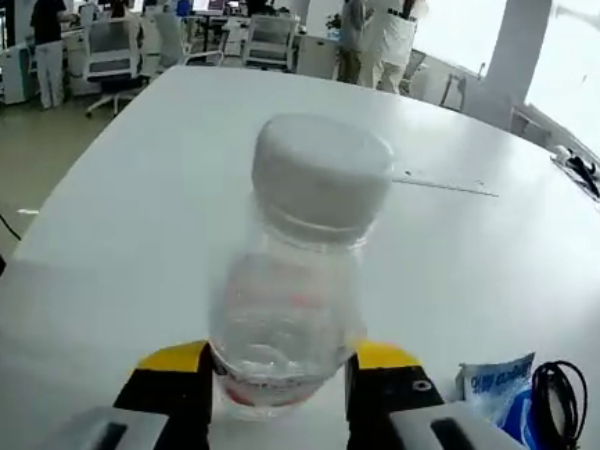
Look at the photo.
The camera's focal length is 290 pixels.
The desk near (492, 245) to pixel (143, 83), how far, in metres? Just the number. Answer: 2.737
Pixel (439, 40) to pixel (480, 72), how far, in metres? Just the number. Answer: 0.919
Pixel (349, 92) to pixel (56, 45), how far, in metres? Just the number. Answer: 2.918
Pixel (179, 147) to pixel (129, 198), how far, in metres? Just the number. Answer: 0.130
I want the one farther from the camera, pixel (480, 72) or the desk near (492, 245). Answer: pixel (480, 72)
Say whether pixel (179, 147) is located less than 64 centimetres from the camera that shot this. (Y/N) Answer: Y
